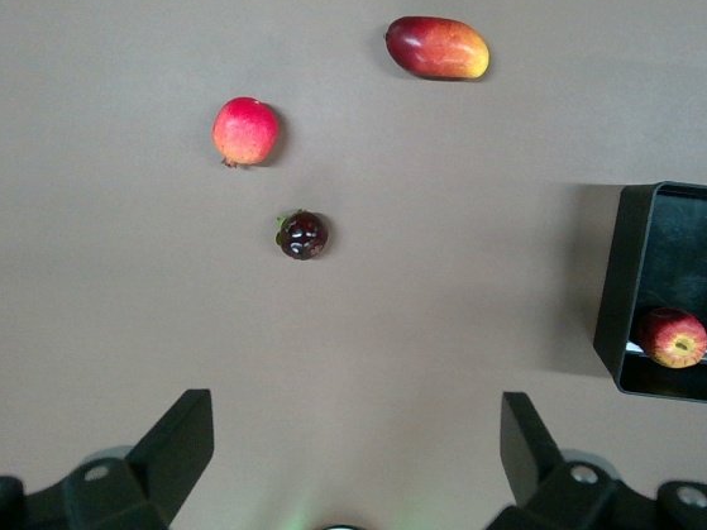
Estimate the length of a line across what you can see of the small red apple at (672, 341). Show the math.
Real size ≈ 6.9 cm
Edge pixels: (672, 309), (672, 367)
Size in pixels = 367 - 309 = 58 px
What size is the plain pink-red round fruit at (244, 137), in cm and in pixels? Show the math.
Real size ≈ 7.6 cm
Edge pixels: (244, 98), (244, 163)
Size in pixels = 163 - 98 = 65 px
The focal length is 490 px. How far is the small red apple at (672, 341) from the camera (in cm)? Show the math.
Distance from the camera = focal length × real size / size in pixels = 490 × 6.9 / 58 = 58.3 cm
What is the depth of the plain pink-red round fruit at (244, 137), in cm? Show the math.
Distance from the camera = focal length × real size / size in pixels = 490 × 7.6 / 65 = 57.3 cm
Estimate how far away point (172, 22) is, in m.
0.612
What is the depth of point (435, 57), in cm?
55.4
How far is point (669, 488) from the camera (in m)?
0.100
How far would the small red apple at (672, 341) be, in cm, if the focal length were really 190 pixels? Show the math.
Distance from the camera = focal length × real size / size in pixels = 190 × 6.9 / 58 = 22.6 cm
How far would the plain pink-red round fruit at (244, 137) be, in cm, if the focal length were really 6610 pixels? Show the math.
Distance from the camera = focal length × real size / size in pixels = 6610 × 7.6 / 65 = 772.9 cm
